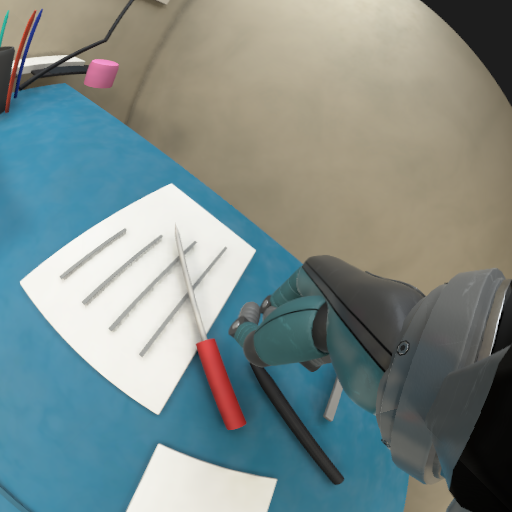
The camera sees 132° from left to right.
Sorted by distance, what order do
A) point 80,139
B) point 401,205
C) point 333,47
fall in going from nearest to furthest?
1. point 80,139
2. point 333,47
3. point 401,205

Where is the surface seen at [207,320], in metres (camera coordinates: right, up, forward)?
(-0.053, -0.070, 0.229)

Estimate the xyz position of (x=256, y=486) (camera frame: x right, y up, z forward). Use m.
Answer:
(0.000, -0.224, 0.131)

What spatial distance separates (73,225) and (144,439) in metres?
0.23

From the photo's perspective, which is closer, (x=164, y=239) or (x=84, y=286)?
(x=84, y=286)

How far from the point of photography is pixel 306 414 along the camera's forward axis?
220 mm

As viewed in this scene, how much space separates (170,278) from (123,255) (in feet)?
0.20

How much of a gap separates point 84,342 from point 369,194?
1.13m

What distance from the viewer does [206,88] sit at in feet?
2.93

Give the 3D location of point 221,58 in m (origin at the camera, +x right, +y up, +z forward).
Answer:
(-0.171, 0.980, 0.781)

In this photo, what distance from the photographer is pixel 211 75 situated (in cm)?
84.6

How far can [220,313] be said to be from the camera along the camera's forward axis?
0.25m

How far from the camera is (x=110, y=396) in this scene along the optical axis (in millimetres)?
130

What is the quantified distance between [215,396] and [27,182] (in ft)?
1.15

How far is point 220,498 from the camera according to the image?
0.359 feet

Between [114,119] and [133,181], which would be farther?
[114,119]

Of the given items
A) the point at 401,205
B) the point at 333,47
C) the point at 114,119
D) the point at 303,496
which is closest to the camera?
the point at 303,496

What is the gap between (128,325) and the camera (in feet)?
0.57

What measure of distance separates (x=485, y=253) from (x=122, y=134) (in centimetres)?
171.9

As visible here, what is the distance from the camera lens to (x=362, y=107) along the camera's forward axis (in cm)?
74.3

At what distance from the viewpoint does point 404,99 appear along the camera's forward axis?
0.65 meters

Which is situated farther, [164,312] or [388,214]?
[388,214]

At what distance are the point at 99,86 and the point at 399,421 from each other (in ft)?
2.65
